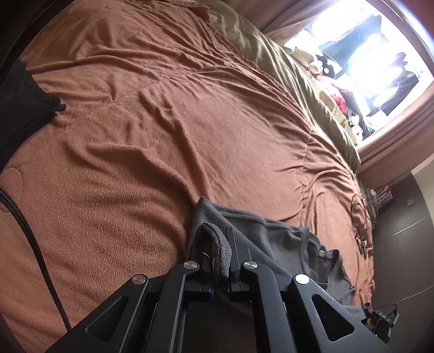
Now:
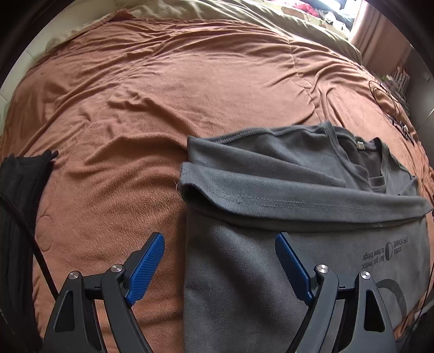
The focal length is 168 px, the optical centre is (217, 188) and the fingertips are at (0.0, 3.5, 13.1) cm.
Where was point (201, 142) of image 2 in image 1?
[210, 208]
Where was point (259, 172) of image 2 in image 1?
[243, 255]
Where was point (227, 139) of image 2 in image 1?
[230, 214]
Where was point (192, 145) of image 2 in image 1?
[203, 207]
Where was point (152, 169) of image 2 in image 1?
[156, 207]
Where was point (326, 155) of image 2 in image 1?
[292, 255]
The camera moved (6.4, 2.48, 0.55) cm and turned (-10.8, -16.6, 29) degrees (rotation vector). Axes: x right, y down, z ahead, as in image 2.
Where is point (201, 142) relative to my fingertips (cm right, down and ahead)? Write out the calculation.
Same point in image 1: (210, 208)
Lens distortion: small
Corrected for the turn = (210, 208) rotated by (10.8, 16.6, -29) degrees = (260, 166)
Parallax in x = 260 - 201 = 59 px
Pixels from centre = 260 - 217 = 43 px
Depth = (focal length × move right - pixels from centre × move ahead) / parallax = (168 × 6.4 - 43 × 0.55) / 59 = (1075.2 - 23.65) / 59 = 1051.55 / 59 = 17.8 cm
Right of the camera ≈ -1.8 cm
Down from the camera ≈ -5.0 cm
From the fingertips = (right, down, depth) - fingertips = (-1.8, -5.0, 17.8) - (0.0, 3.5, 13.1) = (-1.8, -8.5, 4.7) cm
Would the fingertips close on that exact spot? no
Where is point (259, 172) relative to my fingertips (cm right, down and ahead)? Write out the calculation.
Same point in image 1: (243, 255)
Lens distortion: small
Corrected for the turn = (243, 255) rotated by (10.8, 16.6, -29) degrees = (317, 192)
Parallax in x = 317 - 259 = 58 px
Pixels from centre = 317 - 217 = 100 px
Depth = (focal length × move right - pixels from centre × move ahead) / parallax = (168 × 6.4 - 100 × 0.55) / 58 = (1075.2 - 55) / 58 = 1020.2 / 58 = 17.6 cm
Right of the camera ≈ 4.5 cm
Down from the camera ≈ -1.8 cm
From the fingertips = (right, down, depth) - fingertips = (4.5, -1.8, 17.6) - (0.0, 3.5, 13.1) = (4.5, -5.3, 4.5) cm
Would the fingertips close on that exact spot? no
